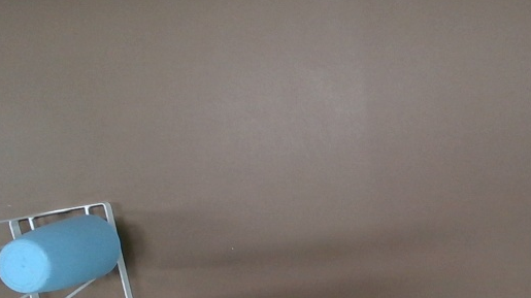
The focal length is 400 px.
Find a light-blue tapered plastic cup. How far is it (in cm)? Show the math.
Position in the image: (75, 251)
Opposite edges: (50, 224), (67, 287)
Span in the image = √((67 − 50)² + (287 − 224)²) = 65 px
Real span ≈ 6.8 cm
Distance = focal length × real span / span in the image = 400 × 6.8 / 65 = 41.8 cm
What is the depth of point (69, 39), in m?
0.501
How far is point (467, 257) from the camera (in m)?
0.529
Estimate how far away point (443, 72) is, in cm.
50.1
